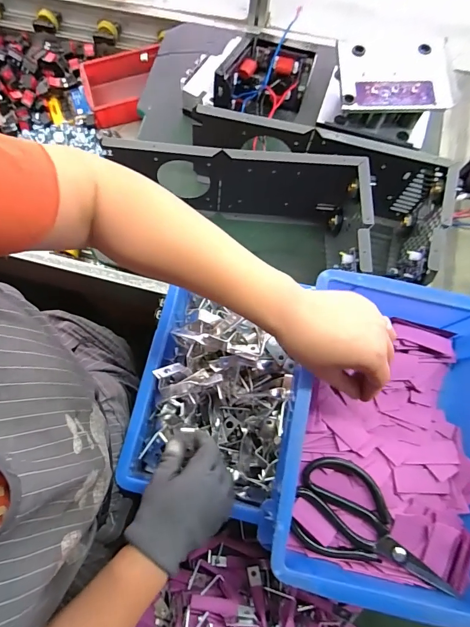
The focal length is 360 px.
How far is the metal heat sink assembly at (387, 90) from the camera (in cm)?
69.4
